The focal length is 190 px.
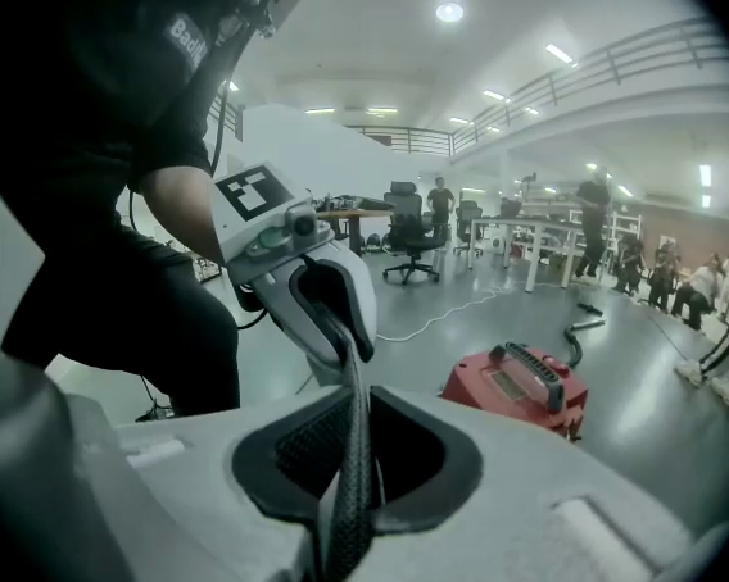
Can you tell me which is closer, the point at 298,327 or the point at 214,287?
the point at 298,327

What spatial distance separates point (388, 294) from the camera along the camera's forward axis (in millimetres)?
1668

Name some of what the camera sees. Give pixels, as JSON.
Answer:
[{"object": "taut dark mesh strip", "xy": [349, 460]}]

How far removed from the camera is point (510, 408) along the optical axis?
0.186 meters

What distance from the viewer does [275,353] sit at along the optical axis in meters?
0.945

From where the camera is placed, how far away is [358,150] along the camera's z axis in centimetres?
352.1

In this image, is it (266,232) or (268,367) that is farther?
(268,367)

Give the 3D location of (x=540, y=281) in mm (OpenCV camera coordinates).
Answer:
(2170, -114, 1901)

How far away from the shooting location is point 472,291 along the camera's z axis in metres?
1.652

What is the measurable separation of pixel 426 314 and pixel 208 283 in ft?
9.329

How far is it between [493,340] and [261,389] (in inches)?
46.45

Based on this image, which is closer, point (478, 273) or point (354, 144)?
point (478, 273)

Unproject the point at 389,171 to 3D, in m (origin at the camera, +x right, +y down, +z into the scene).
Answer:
(0.558, -2.653, 3.854)

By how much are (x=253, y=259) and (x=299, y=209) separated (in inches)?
2.35

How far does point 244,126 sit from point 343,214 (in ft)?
14.303

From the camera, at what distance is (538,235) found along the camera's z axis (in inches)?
54.68

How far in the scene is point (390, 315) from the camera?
4.195 ft

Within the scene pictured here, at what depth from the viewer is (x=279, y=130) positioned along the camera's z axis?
310.5cm
